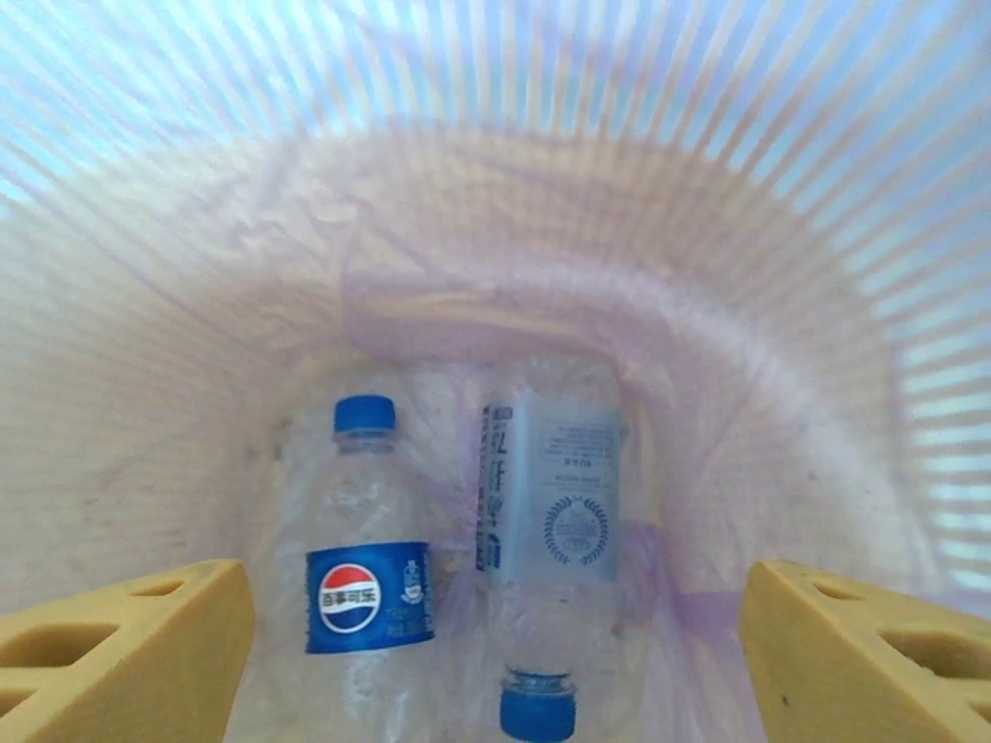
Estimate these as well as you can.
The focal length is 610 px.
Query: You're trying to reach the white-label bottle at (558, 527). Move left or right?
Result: right
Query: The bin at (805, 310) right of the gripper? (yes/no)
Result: yes
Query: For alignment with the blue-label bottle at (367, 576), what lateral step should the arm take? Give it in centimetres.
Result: left 5.4 cm
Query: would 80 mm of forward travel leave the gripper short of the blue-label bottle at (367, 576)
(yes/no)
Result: yes
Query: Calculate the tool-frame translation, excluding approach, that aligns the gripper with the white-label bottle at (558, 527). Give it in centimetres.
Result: right 2.5 cm, then down 10.2 cm
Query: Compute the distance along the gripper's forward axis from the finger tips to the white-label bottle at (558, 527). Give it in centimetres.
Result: about 12.9 cm
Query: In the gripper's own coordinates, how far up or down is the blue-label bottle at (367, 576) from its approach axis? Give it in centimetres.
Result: down 11.8 cm
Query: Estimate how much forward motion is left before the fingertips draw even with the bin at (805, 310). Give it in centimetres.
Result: about 7.2 cm
